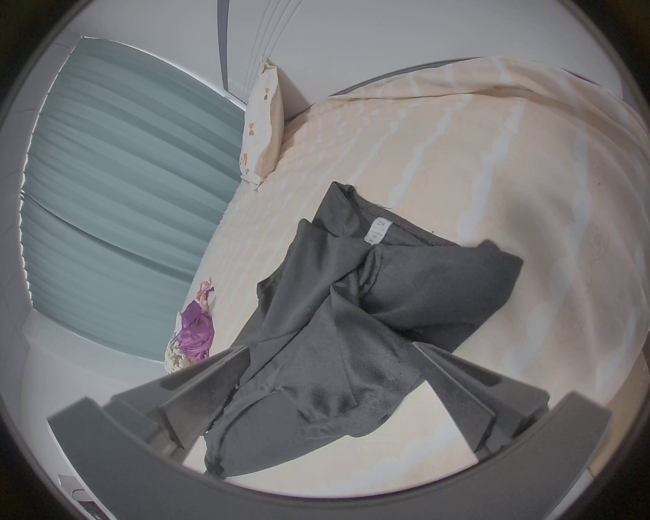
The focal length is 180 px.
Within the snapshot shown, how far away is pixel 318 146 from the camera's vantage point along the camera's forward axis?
361 mm

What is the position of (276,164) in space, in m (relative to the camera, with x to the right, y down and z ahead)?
(-0.160, -0.328, 0.542)

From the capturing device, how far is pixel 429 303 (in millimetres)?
99

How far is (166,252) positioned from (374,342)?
1886 mm

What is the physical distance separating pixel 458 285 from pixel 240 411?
11.92 inches

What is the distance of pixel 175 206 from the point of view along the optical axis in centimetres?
116.2

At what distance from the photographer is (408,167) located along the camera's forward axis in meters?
0.165

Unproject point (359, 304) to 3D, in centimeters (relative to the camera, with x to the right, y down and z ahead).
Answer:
(2.8, 3.5, 13.4)

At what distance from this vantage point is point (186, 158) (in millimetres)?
1044

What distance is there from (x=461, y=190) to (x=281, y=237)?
0.268m

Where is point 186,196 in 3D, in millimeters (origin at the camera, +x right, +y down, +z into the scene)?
(-1136, -529, 1171)

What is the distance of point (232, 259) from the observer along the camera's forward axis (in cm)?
49.4

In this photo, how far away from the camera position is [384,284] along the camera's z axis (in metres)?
0.135

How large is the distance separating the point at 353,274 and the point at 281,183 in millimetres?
357

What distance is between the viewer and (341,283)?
148 mm

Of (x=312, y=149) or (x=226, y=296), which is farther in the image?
(x=226, y=296)

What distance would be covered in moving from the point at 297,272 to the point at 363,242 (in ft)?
0.293

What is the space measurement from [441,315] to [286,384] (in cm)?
16.1

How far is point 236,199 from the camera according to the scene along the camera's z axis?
0.898m

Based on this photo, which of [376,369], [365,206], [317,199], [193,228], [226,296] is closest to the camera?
[376,369]

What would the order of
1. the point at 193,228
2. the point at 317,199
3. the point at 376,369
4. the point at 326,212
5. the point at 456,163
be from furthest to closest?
the point at 193,228 → the point at 317,199 → the point at 326,212 → the point at 456,163 → the point at 376,369

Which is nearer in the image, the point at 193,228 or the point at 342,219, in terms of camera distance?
the point at 342,219

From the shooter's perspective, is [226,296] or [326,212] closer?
[326,212]
